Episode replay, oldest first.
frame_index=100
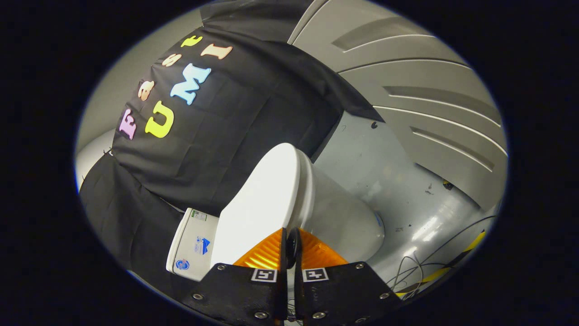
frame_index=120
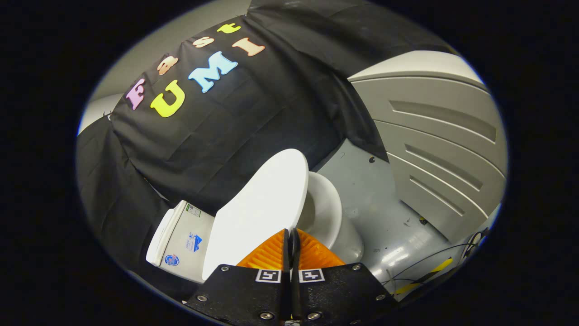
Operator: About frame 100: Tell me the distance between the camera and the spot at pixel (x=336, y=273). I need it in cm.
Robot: 6.1 centimeters.
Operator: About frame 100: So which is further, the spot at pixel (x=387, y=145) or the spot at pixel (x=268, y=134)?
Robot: The more distant is the spot at pixel (x=268, y=134).
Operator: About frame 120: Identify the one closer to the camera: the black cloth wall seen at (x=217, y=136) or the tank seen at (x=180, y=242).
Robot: Closer: the tank
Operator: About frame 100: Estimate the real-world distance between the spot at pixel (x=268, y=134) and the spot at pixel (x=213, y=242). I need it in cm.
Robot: Around 87.5 centimeters, point to point.
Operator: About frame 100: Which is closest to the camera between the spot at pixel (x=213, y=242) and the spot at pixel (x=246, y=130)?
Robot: It's the spot at pixel (x=213, y=242).
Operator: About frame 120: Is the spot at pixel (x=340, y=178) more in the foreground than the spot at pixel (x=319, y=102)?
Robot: Yes
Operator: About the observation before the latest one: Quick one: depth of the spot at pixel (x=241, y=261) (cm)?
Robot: 8.0 centimeters from the camera.
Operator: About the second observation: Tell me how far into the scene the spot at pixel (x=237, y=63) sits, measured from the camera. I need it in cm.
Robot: The camera is 82.6 centimeters from the spot at pixel (x=237, y=63).
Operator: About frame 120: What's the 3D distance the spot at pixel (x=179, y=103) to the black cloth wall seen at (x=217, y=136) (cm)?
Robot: Close to 51.4 centimeters.
